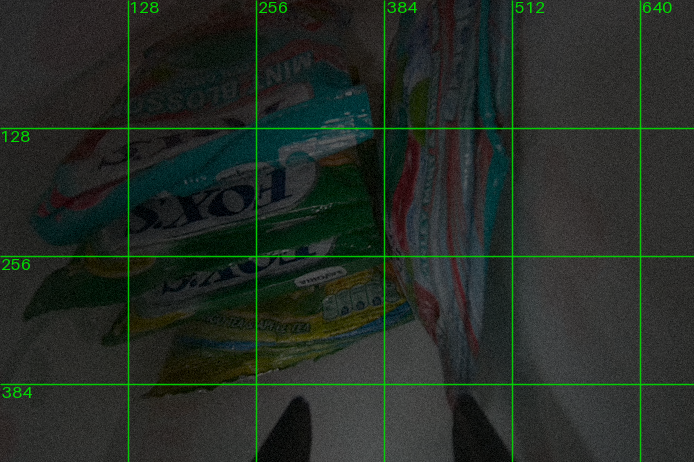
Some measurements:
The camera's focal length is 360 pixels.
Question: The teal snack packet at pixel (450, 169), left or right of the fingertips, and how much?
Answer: 22 millimetres right

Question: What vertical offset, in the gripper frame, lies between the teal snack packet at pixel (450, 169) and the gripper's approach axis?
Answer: 48 millimetres up

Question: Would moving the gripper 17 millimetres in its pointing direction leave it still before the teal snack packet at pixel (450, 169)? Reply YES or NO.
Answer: YES

